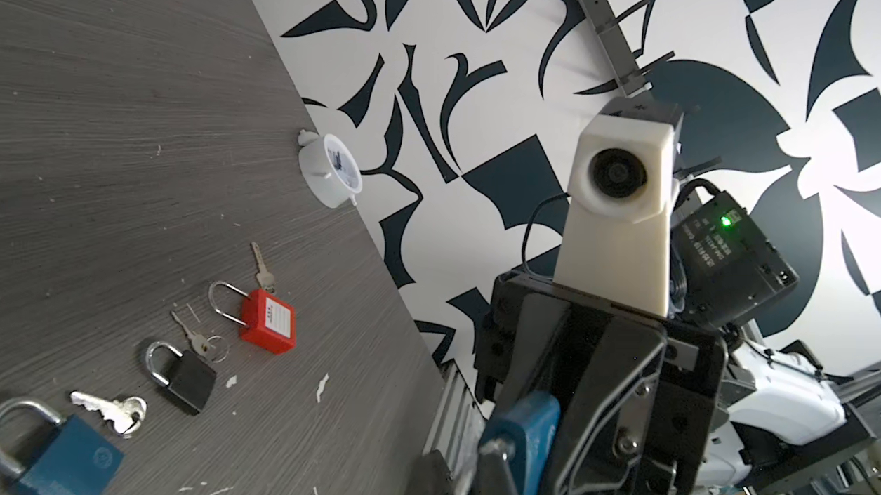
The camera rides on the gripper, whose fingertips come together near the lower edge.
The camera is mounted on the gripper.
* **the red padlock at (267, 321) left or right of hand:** left
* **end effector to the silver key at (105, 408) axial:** 135 mm
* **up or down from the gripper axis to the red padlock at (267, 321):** down
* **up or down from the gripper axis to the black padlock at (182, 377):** down
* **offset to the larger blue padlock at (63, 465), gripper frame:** left by 188 mm, then down by 116 mm, then forward by 95 mm
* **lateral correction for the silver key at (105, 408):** left
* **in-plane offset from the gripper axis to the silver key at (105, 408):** left by 196 mm, then down by 123 mm
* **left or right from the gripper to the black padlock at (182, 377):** left
